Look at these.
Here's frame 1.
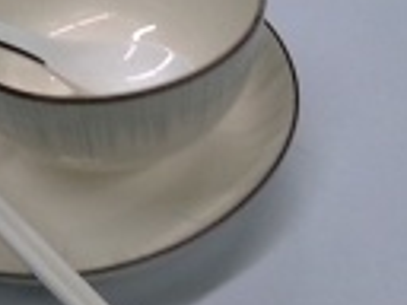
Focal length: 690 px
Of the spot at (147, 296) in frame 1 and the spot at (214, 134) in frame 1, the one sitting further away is the spot at (214, 134) in frame 1.
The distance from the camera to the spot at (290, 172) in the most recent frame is 28.1 centimetres.
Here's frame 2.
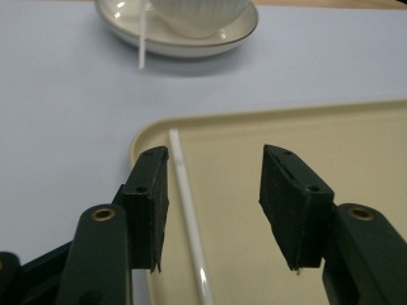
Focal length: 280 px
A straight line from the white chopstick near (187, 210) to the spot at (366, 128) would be 19.4 centimetres long.
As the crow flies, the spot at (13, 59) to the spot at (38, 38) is 4.1 centimetres.
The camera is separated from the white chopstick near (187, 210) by 17.8 centimetres.
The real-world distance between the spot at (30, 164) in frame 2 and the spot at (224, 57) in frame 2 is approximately 22.1 centimetres.
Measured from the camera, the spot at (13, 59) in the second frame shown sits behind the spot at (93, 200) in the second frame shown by 7.2 centimetres.
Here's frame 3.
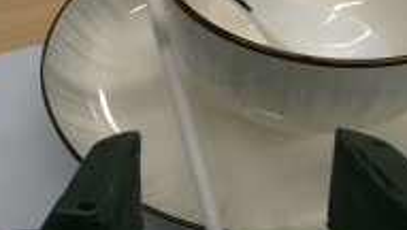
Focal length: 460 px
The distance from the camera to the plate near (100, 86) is 20.2 centimetres.
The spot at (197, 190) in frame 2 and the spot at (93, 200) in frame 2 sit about 6.9 centimetres from each other.
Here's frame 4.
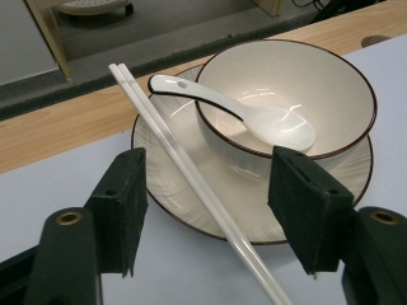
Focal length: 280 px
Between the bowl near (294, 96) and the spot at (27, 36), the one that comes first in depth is the bowl near (294, 96).
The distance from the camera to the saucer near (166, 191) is 19.8 centimetres.
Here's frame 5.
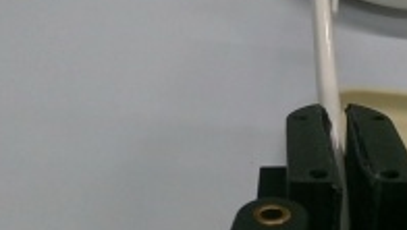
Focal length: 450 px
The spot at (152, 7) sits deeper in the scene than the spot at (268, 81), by 4.1 centimetres.
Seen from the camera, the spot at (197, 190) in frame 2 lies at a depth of 19.0 centimetres.
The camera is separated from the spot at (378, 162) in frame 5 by 7.7 centimetres.
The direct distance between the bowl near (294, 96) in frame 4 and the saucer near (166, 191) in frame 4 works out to 12.6 centimetres.
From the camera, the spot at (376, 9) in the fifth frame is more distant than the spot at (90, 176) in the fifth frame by 10.0 centimetres.
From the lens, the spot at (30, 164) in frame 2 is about 18.1 centimetres away.
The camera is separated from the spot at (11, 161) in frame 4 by 26.1 centimetres.
